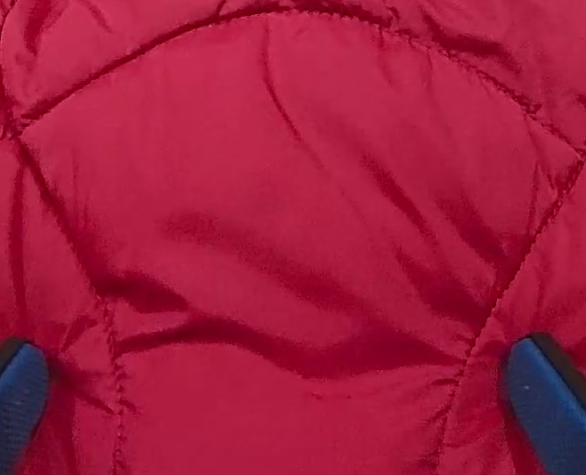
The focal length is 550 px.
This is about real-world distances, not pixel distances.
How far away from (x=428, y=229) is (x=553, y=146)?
0.037 metres

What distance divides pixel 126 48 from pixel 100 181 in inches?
1.39

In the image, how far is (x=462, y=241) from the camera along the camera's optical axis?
4.27 inches

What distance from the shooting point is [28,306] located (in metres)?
0.109

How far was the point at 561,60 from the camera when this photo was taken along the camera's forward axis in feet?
0.392

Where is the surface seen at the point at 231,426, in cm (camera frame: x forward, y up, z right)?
(10.2, -3.7, -1.2)

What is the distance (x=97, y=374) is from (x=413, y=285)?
0.067 metres

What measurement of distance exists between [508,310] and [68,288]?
0.092 m

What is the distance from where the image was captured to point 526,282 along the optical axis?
0.353 feet

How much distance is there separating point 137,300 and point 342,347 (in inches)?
1.67

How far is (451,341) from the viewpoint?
10.7 centimetres

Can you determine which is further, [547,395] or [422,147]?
[422,147]

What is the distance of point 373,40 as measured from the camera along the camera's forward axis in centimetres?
12.2

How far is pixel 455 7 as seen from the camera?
0.426 feet

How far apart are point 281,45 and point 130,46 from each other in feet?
0.122

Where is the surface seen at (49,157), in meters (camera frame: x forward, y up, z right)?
(0.116, 0.017, -0.056)

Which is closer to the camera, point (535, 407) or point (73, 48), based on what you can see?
point (535, 407)

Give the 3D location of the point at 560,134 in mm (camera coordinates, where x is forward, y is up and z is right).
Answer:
(115, 23, 62)

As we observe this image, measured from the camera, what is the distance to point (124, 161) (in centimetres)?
11.3

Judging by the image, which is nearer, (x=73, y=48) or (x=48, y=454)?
(x=48, y=454)

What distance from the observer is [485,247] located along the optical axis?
0.108 metres
